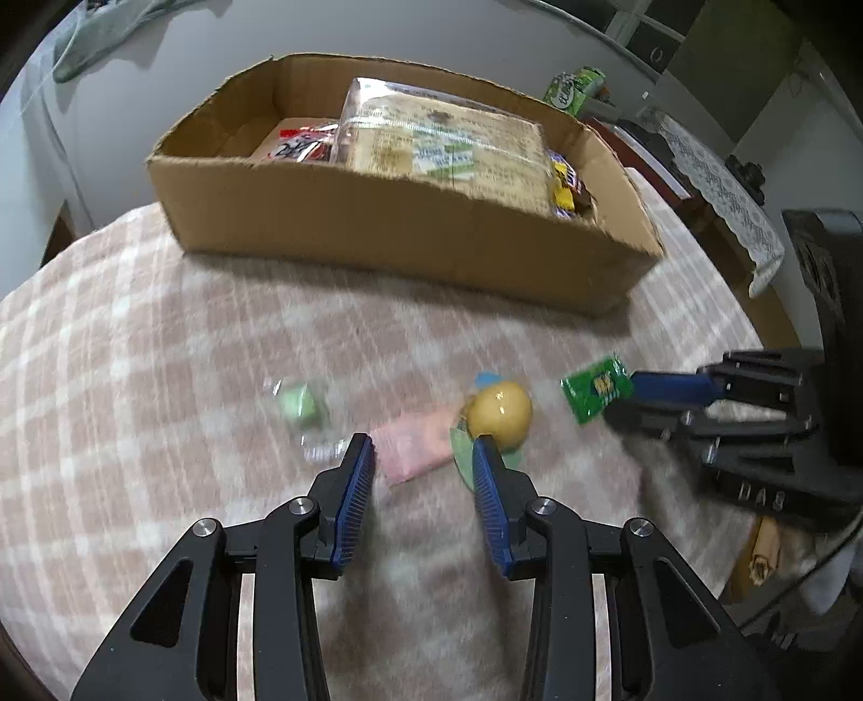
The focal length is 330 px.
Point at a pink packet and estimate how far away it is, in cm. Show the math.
Position in the image: (411, 444)
Opposite edges: (408, 414), (433, 468)
Size in pixels = √((433 − 408)² + (468 − 414)²) = 60 px
Physical size ≈ 2.4 cm
Distance from the camera = focal length × physical size / size in pixels = 330 × 2.4 / 60 = 13.2 cm
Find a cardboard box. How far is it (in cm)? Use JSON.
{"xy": [226, 203], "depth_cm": 10.9}
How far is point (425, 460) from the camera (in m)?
0.128
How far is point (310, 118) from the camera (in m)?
0.205
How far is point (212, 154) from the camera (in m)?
0.137
